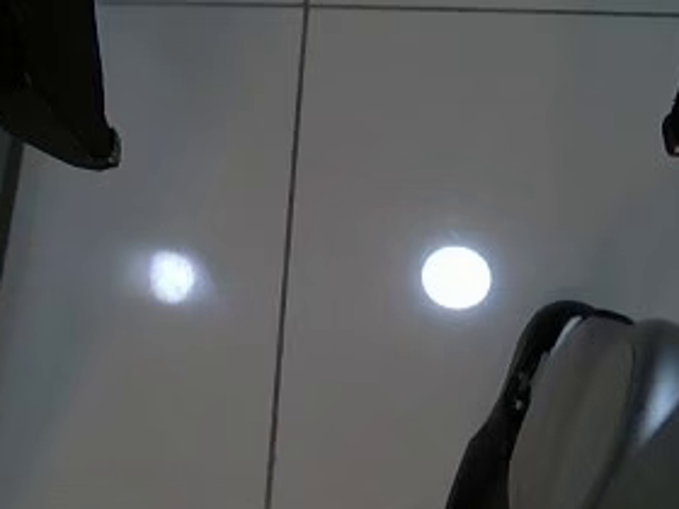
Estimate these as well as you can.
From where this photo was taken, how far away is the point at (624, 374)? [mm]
270 mm
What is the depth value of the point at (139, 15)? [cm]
70.3 cm
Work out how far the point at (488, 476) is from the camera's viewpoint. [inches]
20.8 in
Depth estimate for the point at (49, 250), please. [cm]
65.3 cm
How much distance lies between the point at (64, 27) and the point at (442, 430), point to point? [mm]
542 mm
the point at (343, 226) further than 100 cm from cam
Nope
